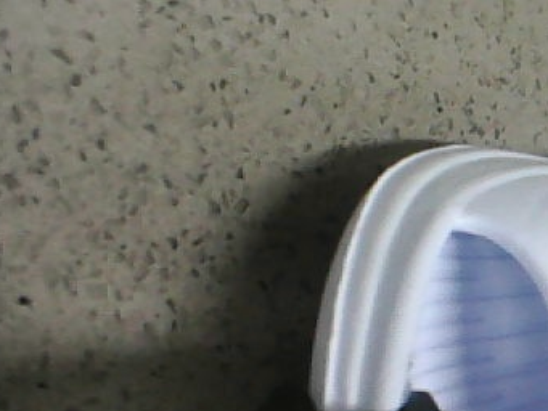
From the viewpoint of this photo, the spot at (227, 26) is 0.15 m away.
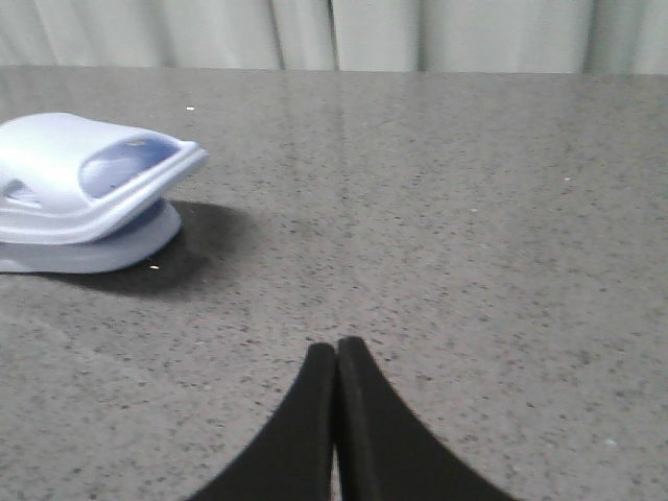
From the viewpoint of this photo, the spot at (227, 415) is 0.24 m away.
